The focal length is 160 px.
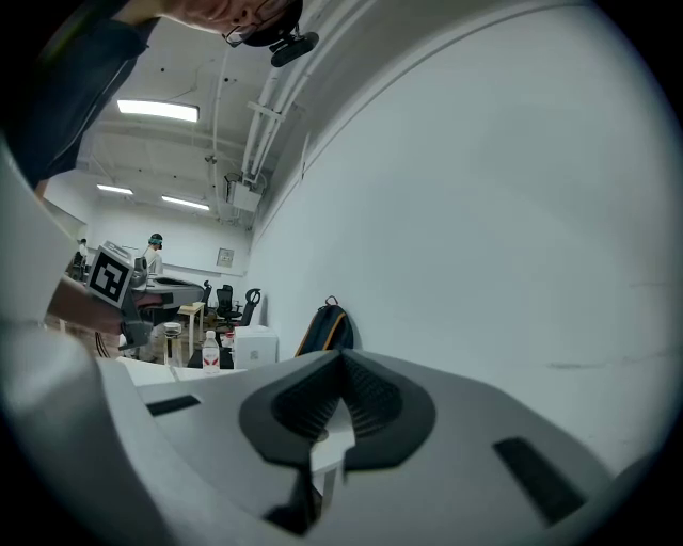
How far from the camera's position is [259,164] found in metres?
1.83

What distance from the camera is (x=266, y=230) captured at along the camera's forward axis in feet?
7.77

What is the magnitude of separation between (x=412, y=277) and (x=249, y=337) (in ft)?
3.42

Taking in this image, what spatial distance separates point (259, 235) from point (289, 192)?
1.78m

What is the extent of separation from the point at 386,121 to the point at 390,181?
0.34 meters

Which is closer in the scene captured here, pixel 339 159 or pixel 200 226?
pixel 339 159

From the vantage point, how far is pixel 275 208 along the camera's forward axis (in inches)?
76.91

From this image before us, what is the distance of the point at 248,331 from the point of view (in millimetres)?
1009

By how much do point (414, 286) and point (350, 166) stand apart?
23.84 inches

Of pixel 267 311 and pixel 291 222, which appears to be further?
pixel 267 311

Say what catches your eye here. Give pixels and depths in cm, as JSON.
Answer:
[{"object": "backpack", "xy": [326, 327], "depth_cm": 49.7}]

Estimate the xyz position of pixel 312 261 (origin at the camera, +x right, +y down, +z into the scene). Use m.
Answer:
(-0.154, -0.036, 0.802)

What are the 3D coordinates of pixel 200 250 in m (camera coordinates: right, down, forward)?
(-4.160, -0.554, 3.815)

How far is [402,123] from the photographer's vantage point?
0.44 meters

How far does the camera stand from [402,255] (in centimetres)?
39.1

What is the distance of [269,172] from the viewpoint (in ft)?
8.90

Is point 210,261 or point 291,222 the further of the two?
point 210,261

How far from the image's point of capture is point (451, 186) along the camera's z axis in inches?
11.97
